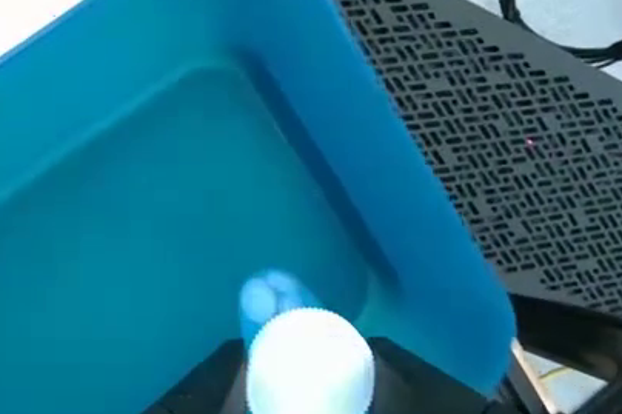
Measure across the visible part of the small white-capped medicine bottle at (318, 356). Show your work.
True span ≈ 2.4 cm
Endpoints: (248, 362), (371, 352)
Span in pixels = √((371 - 248)² + (362 - 352)²) = 123 px
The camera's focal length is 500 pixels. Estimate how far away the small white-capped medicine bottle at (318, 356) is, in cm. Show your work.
Distance from the camera = focal length · true span / span in pixels = 500 · 2.4 / 123 = 9.8 cm
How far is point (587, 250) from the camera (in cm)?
49.0
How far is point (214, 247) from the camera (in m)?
0.175
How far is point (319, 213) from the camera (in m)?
0.177
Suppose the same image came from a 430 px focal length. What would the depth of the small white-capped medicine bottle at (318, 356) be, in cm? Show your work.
Distance from the camera = focal length · true span / span in pixels = 430 · 2.4 / 123 = 8.4 cm
